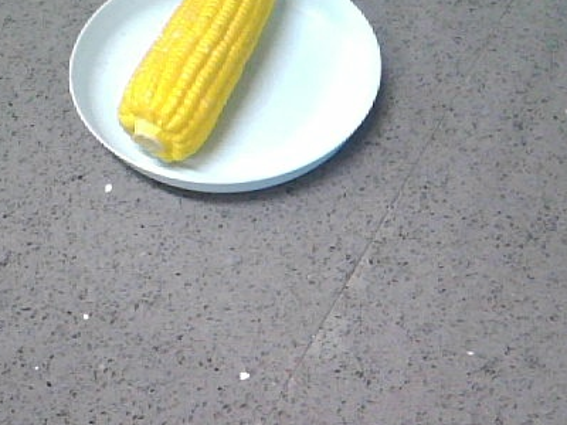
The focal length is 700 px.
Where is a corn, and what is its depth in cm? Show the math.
Pixel: (179, 89)
Edges: (154, 44), (234, 85)
Span in pixels = √((234 − 154)² + (85 − 44)²) = 90 px
Actual span ≈ 4.8 cm
Depth = focal length × actual span ÷ span in pixels = 700 × 4.8 ÷ 90 = 37.3 cm
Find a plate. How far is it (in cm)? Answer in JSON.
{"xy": [305, 92], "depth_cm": 42.8}
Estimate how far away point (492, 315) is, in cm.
35.9
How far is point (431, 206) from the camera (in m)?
0.39
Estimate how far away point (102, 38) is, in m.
0.44
